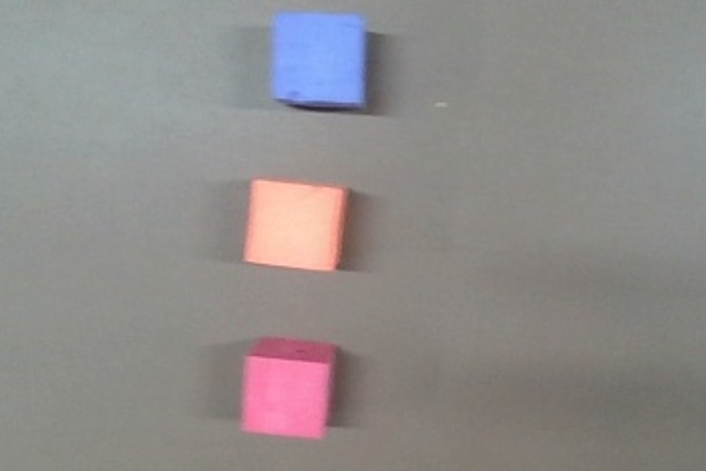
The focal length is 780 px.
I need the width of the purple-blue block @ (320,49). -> 6.2 centimeters
